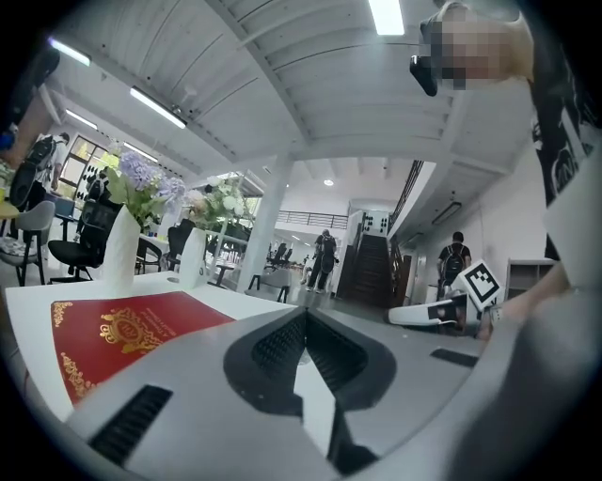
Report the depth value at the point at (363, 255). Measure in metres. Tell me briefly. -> Maybe 5.41 m.
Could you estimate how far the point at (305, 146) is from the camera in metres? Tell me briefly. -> It's about 2.04 m away.
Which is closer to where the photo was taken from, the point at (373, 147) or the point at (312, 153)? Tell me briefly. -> The nearer one is the point at (373, 147).
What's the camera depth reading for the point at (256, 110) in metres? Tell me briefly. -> 1.63 m.
